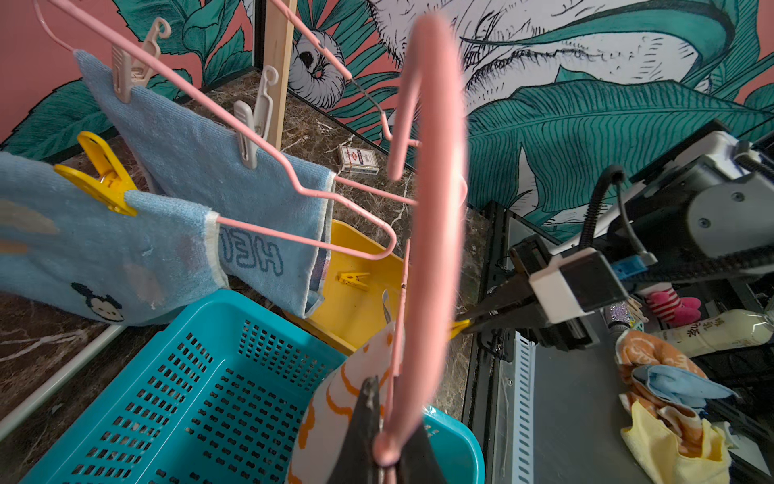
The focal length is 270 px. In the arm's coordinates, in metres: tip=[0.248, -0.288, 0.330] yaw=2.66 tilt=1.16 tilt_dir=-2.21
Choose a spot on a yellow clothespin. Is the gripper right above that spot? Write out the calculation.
Yellow clothespin: pixel (109, 188)
Where the gripper would land: (295, 441)
Offset right in the picture ≈ -0.148 m
Offset up in the picture ≈ 0.099 m
Picture right, in the arm's axes = (cos(yaw), sin(yaw)) = (cos(2.66), sin(2.66)) = (-0.886, 0.463)
Picture up, in the arm's axes = (-sin(yaw), cos(yaw)) = (-0.463, -0.886)
Move = offset right · picture right + offset up · picture up = -0.148 · (-0.886, 0.463) + 0.099 · (-0.463, -0.886) = (0.085, -0.156) m
New position = tip + move = (0.248, -0.288) + (0.085, -0.156) = (0.333, -0.444) m
Length of the move = √(0.085² + (-0.156)²) = 0.178 m
Lined up (within 0.02 m)? 0.178 ≥ 0.02, so no
